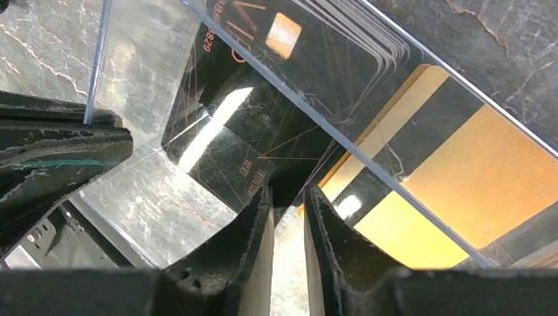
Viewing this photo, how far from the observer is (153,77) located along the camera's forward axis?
197mm

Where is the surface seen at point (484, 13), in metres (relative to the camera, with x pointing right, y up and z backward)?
(0.057, 0.040, -0.113)

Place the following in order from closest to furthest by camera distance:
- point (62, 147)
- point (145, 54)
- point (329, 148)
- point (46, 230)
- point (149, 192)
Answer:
point (62, 147) → point (329, 148) → point (145, 54) → point (149, 192) → point (46, 230)

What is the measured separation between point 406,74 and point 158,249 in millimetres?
207

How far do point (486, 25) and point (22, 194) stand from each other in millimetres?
136

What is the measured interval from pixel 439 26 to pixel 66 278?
4.63 inches

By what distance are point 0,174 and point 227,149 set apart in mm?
67

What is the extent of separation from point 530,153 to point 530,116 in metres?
0.011

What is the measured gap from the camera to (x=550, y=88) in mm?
113

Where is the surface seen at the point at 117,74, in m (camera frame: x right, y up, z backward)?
(-0.080, 0.041, -0.210)

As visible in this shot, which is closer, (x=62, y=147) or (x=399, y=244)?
(x=62, y=147)

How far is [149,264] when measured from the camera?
0.289 meters

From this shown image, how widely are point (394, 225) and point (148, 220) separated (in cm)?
16.2

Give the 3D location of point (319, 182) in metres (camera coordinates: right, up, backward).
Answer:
(0.014, -0.008, -0.147)

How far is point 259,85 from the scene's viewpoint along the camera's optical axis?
130mm

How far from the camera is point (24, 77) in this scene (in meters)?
0.259

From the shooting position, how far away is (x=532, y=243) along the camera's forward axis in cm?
13.0

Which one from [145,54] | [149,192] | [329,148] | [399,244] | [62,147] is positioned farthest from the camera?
[149,192]

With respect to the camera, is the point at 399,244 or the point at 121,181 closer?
the point at 399,244

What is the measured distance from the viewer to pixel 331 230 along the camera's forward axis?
10.0 centimetres

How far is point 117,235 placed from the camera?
11.63 inches

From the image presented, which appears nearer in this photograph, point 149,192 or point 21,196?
point 21,196

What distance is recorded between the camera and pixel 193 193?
225 mm
